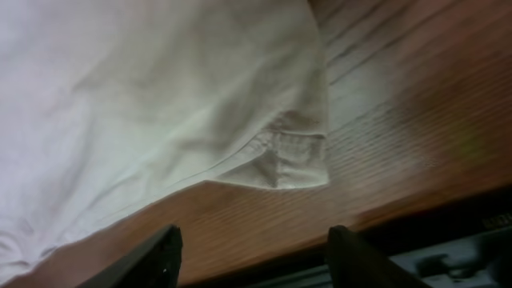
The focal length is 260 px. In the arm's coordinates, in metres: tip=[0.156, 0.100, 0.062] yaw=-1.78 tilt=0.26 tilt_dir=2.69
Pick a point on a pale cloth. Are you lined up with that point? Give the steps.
Pale cloth: pixel (162, 91)
Spot straight below the gripper: (262, 123)
Offset right in the image ≈ -0.057 m
Offset up in the image ≈ 0.018 m
Image right, in the arm's axes = (cos(yaw), sin(yaw)) = (cos(-1.78), sin(-1.78)) = (-0.208, -0.978)
Image up, in the arm's axes = (-sin(yaw), cos(yaw)) = (0.978, -0.208)
Move = offset right × image right + offset up × image up = -0.057 × (-0.208, -0.978) + 0.018 × (0.978, -0.208) = (0.029, 0.052) m
Goal = tip + move = (0.156, 0.100) + (0.029, 0.052) = (0.185, 0.152) m
Distance to move = √(0.029² + 0.052²) = 0.060 m
Lined up (within 0.02 m)? 0.060 ≥ 0.02, so no
